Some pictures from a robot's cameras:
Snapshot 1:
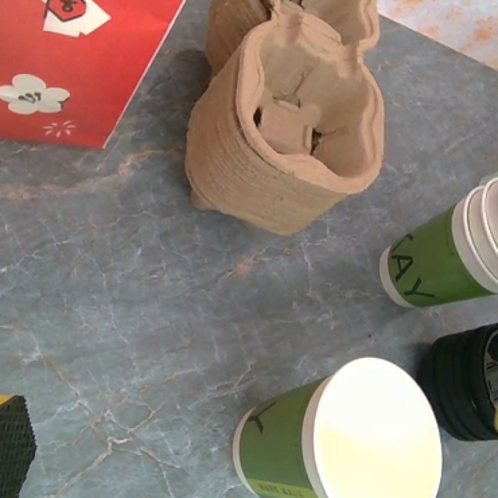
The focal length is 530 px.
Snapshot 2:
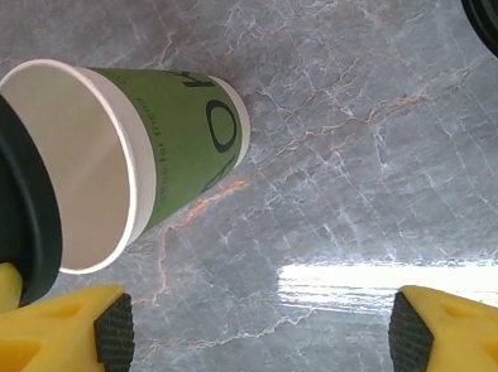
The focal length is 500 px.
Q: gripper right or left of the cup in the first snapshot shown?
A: Left.
